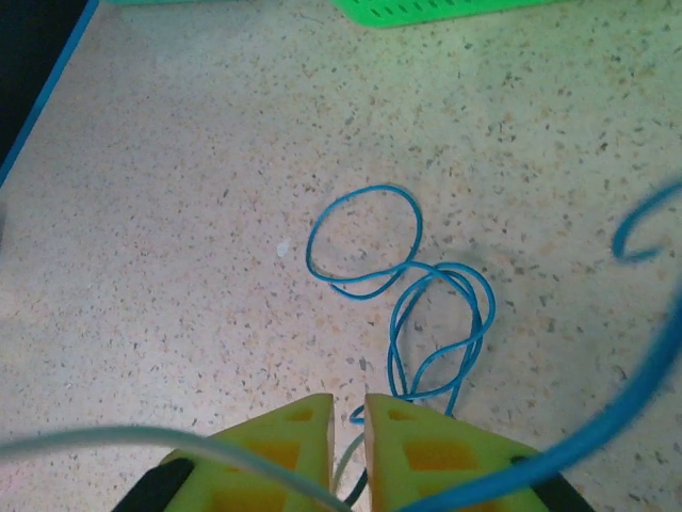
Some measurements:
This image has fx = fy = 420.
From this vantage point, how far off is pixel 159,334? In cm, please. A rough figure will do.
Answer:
approx. 24cm
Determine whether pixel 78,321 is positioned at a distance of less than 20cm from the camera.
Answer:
nope
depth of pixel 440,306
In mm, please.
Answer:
approx. 153mm
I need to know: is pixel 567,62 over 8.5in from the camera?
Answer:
nope
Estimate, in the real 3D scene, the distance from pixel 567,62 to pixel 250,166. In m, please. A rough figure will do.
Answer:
approx. 0.16m
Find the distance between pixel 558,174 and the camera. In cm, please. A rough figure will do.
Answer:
approx. 14cm
